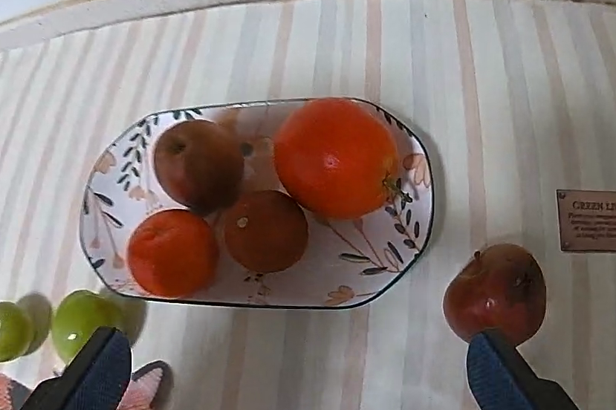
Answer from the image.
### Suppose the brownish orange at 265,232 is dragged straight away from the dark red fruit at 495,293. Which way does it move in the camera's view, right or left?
Left.

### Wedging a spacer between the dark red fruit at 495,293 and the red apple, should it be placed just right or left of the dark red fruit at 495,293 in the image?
Left.

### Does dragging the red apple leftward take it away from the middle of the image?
Yes.

